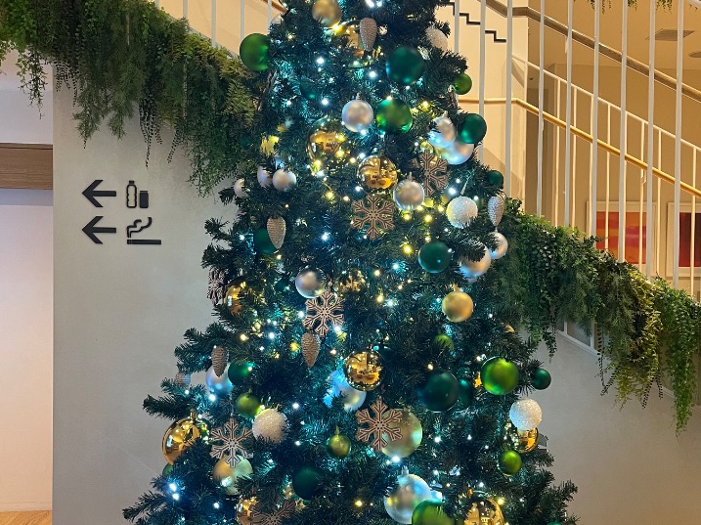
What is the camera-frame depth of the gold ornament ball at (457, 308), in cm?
178.9
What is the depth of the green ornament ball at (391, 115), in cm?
177.9
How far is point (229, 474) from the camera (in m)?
1.87
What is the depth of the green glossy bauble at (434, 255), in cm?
174.1
